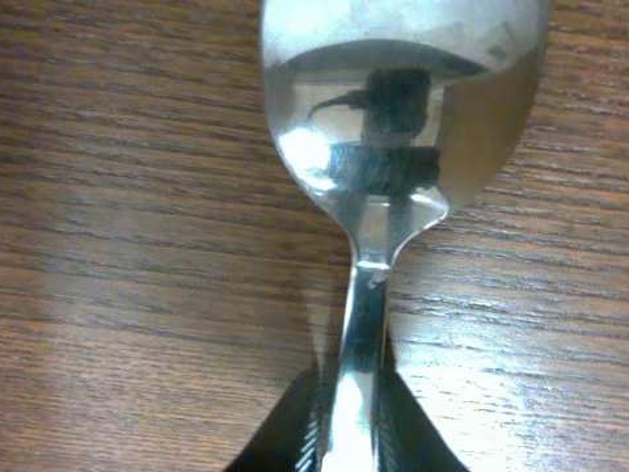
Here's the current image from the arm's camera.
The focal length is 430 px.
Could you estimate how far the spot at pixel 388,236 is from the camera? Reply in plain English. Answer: The camera's distance to the spot at pixel 388,236 comes out to 8.0 centimeters.
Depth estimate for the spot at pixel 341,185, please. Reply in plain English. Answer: The camera's distance to the spot at pixel 341,185 comes out to 7.7 centimeters.
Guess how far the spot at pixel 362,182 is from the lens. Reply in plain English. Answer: The estimated depth of the spot at pixel 362,182 from the camera is 7.6 centimeters.
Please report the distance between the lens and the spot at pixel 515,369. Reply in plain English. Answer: Looking through the camera, the spot at pixel 515,369 is about 9.2 centimeters away.
